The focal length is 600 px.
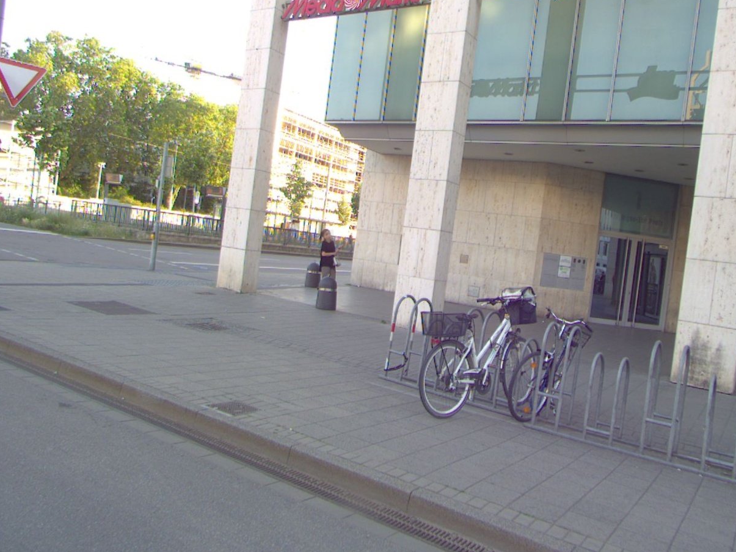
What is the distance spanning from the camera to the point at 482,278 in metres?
17.3

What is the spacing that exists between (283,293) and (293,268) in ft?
41.3

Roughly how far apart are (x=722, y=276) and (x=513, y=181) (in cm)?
884

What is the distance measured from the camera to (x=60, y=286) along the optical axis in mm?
11876

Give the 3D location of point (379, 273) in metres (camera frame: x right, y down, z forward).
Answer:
(0.39, -0.10, 19.14)

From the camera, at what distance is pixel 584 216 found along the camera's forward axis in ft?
54.2

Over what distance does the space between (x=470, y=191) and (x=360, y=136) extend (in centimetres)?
357

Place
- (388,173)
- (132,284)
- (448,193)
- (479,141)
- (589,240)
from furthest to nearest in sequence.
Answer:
(388,173) > (589,240) > (479,141) > (132,284) > (448,193)

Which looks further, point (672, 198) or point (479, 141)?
point (672, 198)

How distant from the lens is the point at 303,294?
52.0 ft

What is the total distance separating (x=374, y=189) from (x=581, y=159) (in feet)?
22.2

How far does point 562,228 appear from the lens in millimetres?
16484

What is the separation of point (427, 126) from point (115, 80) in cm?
7929

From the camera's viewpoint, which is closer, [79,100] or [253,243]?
[253,243]

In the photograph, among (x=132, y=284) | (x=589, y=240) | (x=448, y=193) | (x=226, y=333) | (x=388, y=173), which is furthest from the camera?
(x=388, y=173)

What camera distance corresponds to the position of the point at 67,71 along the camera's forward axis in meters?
77.5

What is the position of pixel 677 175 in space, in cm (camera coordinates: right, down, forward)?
(815, -254, 1525)

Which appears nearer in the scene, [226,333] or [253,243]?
[226,333]

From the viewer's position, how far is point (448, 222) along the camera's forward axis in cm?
1145

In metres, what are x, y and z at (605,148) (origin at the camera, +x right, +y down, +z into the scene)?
(5.43, -2.81, 13.32)

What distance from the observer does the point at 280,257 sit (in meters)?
34.2

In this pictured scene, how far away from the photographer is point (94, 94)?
77898 mm

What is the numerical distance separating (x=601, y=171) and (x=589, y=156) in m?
2.37
